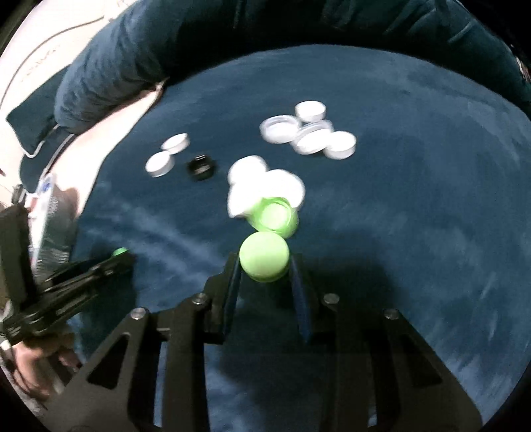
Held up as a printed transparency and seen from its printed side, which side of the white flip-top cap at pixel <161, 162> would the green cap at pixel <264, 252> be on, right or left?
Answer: Right.
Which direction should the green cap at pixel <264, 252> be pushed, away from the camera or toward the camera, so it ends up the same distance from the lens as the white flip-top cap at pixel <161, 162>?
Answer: Away from the camera.
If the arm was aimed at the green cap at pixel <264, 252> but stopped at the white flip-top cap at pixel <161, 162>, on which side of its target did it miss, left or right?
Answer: Left.
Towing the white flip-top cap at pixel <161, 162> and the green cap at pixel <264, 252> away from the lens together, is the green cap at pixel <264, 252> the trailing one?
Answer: Yes.
